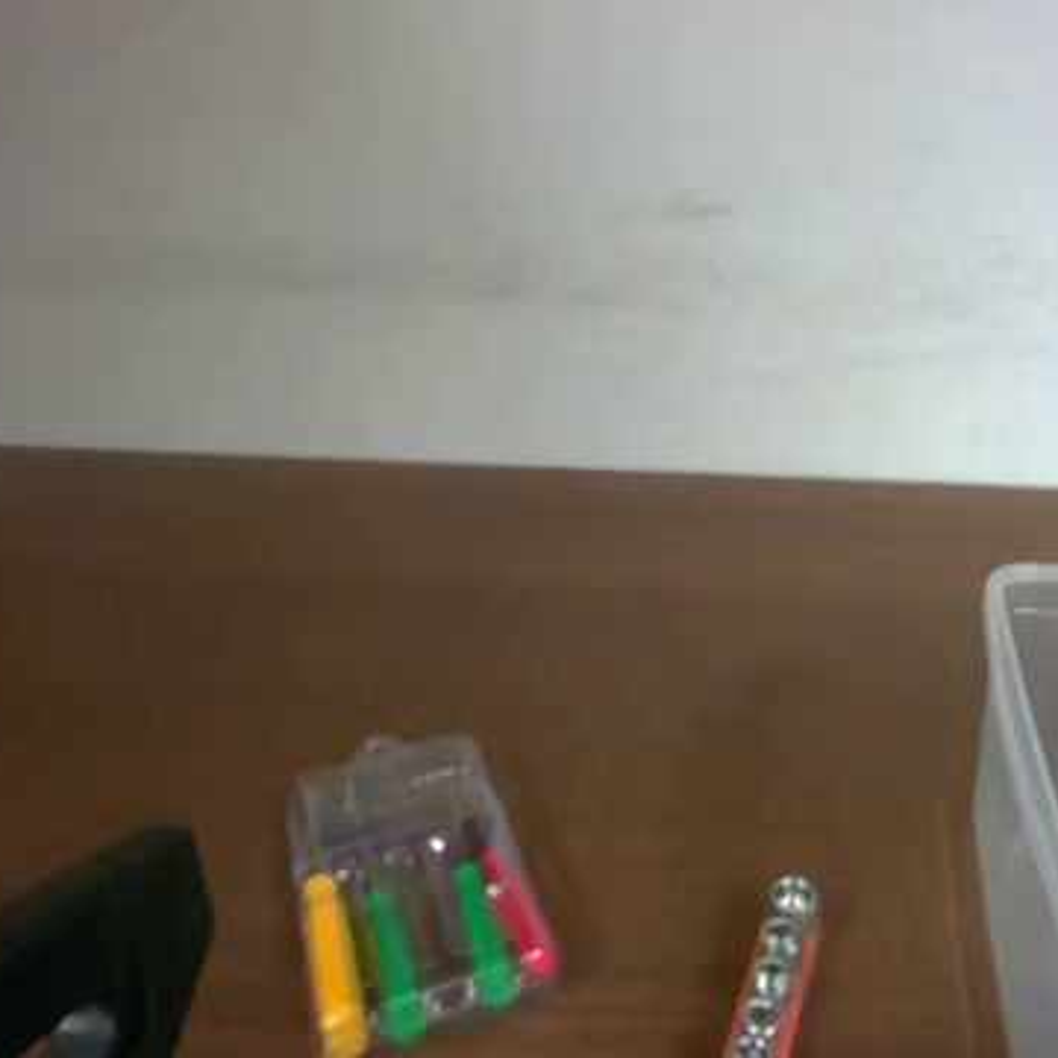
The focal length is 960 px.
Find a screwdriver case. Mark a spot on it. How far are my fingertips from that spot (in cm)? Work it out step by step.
Where the fingertips would meet: at (653, 870), depth ≈ 9.5 cm
Screwdriver case: at (415, 889), depth ≈ 32.3 cm
Forward = object depth − fingertip depth = 32.3 − 9.5 = 22.8 cm
Right of the fingertips ≈ -8.3 cm
Down from the fingertips ≈ 8.7 cm
Distance = √(forward² + right² + down²) = √(22.8² + (-8.3)² + 8.7²) = 25.8 cm
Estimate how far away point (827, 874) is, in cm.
33.8
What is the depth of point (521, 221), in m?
0.580
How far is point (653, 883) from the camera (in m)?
0.335
